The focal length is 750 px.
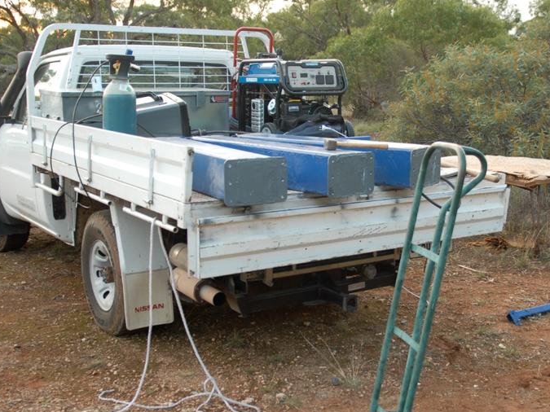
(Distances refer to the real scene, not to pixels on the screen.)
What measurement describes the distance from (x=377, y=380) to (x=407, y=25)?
19881mm

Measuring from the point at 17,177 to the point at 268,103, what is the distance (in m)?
3.22

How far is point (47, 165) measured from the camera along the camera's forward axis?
5724 mm

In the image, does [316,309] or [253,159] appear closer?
[253,159]

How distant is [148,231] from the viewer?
4706 mm

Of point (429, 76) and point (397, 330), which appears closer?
point (397, 330)

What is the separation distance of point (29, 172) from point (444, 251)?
4404 millimetres

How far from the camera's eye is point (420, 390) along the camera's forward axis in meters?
4.29

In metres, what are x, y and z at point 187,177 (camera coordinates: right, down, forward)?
(-0.44, -0.14, 3.73)

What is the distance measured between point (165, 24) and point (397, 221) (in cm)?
2111

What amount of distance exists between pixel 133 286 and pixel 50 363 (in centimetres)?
72

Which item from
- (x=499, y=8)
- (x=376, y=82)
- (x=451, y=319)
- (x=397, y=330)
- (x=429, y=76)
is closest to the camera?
(x=397, y=330)

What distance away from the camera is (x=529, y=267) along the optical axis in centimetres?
684

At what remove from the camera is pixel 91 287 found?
17.2ft

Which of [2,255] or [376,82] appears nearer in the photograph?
[2,255]

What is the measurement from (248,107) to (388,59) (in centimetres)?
1320

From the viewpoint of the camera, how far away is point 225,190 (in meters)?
3.77

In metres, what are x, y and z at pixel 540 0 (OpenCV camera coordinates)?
(10.53, -8.14, 29.91)

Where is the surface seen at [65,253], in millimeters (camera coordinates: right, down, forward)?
(-2067, 473, 7405)

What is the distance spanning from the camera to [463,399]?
13.7ft

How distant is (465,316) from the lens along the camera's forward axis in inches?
220

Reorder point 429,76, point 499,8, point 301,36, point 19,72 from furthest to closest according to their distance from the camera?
point 499,8 > point 301,36 > point 429,76 > point 19,72

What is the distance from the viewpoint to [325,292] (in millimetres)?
4589
